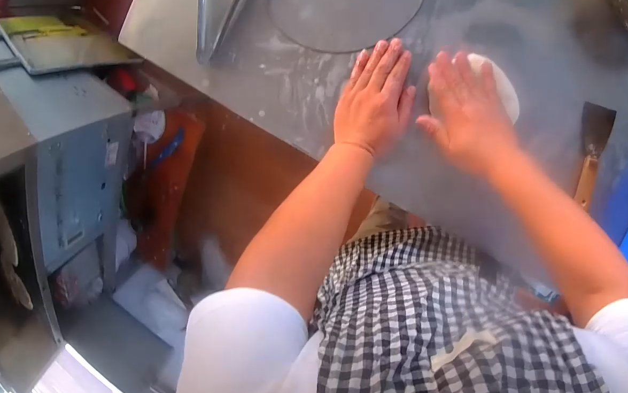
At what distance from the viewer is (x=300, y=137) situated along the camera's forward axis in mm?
506

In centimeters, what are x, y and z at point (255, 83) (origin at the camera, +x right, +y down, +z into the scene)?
(-9.8, -17.4, 49.7)

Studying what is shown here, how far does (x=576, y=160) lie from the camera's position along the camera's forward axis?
1.319ft

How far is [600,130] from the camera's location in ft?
1.229

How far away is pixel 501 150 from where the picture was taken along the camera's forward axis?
0.347 metres

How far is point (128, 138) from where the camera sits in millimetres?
990

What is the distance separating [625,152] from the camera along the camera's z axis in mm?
374

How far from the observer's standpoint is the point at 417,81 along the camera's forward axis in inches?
16.98

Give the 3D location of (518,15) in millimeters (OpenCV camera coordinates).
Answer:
(281, -270, 358)

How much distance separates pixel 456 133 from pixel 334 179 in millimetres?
166

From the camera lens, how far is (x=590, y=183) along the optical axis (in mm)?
403

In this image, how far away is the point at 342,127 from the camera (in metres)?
0.451

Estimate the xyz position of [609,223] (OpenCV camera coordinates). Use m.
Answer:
(0.528, 0.055, 0.419)
